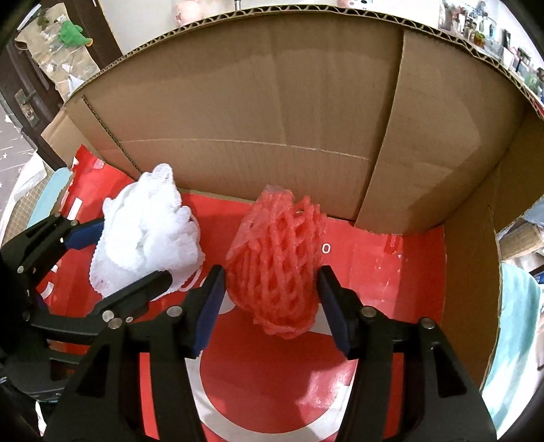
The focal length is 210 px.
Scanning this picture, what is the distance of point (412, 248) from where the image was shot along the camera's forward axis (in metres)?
0.130

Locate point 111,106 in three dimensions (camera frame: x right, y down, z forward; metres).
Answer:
(-0.121, -0.086, 0.107)

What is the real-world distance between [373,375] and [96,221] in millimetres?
197

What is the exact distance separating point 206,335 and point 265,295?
38mm

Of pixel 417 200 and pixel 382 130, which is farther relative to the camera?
pixel 417 200

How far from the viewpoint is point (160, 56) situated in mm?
69

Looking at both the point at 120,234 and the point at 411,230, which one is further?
the point at 411,230

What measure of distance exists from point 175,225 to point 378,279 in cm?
14.2

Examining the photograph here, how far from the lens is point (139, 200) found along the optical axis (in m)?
0.114

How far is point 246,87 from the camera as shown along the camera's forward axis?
0.081 meters

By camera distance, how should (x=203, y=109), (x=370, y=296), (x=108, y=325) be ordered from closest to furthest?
(x=108, y=325), (x=203, y=109), (x=370, y=296)

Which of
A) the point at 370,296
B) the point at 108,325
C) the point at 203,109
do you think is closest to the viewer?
the point at 108,325

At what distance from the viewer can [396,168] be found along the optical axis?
9.4 cm

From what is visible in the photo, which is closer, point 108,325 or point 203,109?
point 108,325

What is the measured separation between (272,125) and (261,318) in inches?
3.96

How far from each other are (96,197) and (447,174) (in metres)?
0.317

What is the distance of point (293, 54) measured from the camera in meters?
0.061

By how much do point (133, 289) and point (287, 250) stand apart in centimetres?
9.0

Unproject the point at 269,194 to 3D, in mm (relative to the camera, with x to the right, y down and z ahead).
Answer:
(-2, -16, 128)

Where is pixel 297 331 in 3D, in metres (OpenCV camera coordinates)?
(0.014, 0.060, 0.104)

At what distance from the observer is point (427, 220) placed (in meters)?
0.116

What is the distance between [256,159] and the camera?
12.6 centimetres

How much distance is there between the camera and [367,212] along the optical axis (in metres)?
0.135
